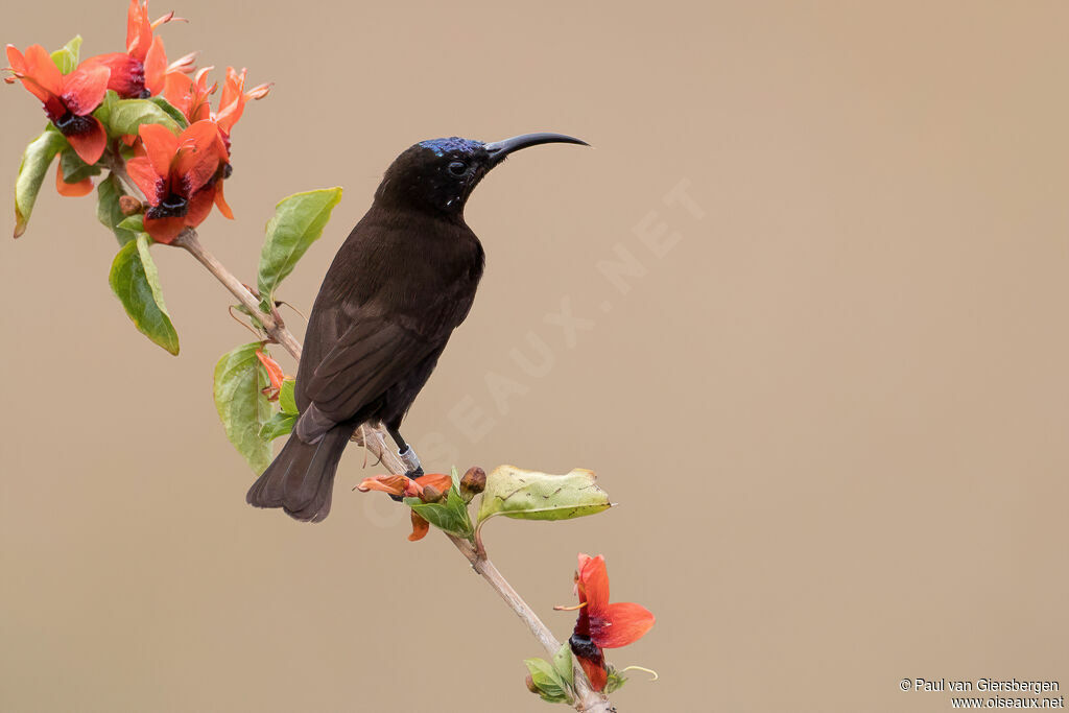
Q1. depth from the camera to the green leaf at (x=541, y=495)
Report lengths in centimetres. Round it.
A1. 35 centimetres

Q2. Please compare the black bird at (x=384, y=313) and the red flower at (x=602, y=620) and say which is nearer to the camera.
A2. the red flower

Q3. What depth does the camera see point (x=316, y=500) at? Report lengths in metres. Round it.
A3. 0.41 metres

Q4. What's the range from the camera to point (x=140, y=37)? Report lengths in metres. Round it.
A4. 0.41 metres

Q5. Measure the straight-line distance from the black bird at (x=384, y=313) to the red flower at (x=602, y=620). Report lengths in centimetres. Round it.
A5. 13 centimetres

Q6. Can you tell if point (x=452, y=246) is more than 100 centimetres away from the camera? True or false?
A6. false

